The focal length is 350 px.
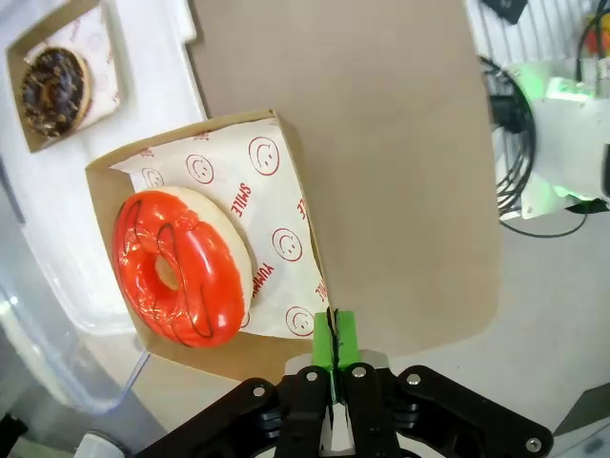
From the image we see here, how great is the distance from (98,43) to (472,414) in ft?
1.187

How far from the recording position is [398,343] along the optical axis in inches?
16.16

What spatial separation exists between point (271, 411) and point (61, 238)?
13.15 inches

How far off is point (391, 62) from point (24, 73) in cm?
36.2

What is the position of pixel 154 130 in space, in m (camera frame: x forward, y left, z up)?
(0.285, 0.129, 0.096)

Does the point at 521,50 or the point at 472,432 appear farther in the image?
the point at 521,50

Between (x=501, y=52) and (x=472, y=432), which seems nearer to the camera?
(x=472, y=432)

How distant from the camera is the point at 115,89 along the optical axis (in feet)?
0.868

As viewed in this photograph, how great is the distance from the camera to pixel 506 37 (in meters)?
0.386

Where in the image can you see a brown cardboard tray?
(291, 187)

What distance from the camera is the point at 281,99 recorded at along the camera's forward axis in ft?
0.966

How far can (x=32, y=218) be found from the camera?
0.301m

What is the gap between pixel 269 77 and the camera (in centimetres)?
28.6

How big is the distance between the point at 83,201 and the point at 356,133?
0.915 feet

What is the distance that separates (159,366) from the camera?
1.290ft

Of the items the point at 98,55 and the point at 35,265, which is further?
the point at 35,265

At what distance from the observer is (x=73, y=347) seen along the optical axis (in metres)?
0.367

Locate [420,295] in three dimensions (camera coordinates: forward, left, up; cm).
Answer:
(38.6, -14.4, -6.9)
